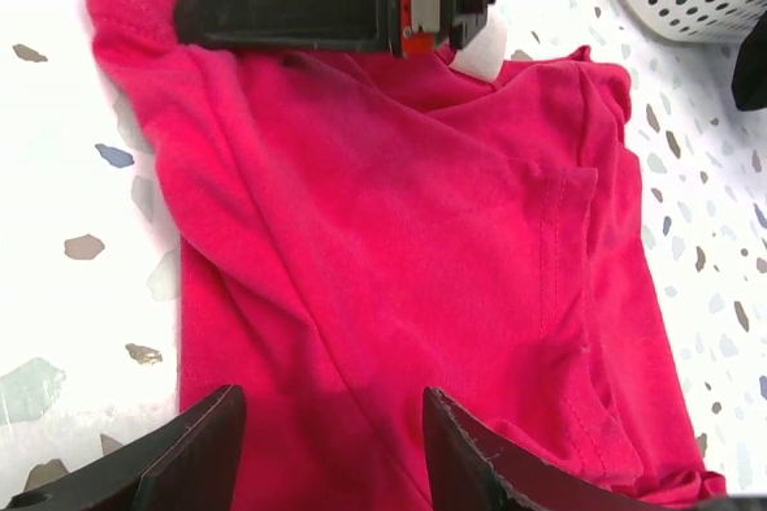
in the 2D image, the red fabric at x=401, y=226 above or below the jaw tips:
Above.
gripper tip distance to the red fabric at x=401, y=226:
7.6 cm.
